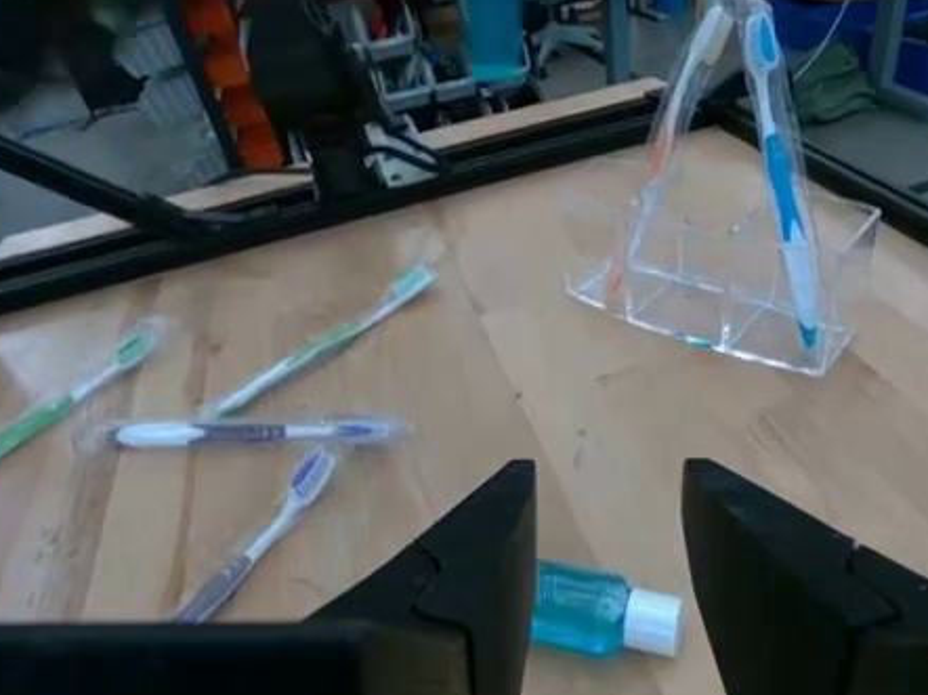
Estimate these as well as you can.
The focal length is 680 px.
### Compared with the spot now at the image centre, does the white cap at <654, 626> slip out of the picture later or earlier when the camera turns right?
Later

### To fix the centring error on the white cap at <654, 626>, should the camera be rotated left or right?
Right

